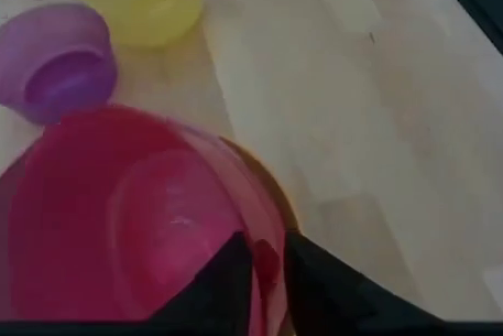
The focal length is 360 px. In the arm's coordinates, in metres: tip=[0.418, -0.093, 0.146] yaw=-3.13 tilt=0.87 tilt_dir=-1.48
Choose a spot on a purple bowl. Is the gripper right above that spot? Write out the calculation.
Purple bowl: pixel (51, 61)
Going straight down, the gripper lands at: (276, 321)
Offset right in the picture ~ -0.212 m
Offset up in the picture ~ 0.245 m
Picture right, in the arm's axes = (cos(yaw), sin(yaw)) = (cos(-3.13), sin(-3.13)) = (-1.000, -0.012)
Picture up, in the arm's axes = (-sin(yaw), cos(yaw)) = (0.012, -1.000)
Move = offset right * picture right + offset up * picture up = -0.212 * (-1.000, -0.012) + 0.245 * (0.012, -1.000) = (0.215, -0.242) m
Goal = tip + move = (0.418, -0.093) + (0.215, -0.242) = (0.633, -0.335) m
Distance to move = sqrt(0.215**2 + (-0.242)**2) = 0.324 m
Lined up (within 0.02 m)? 0.324 >= 0.02, so no
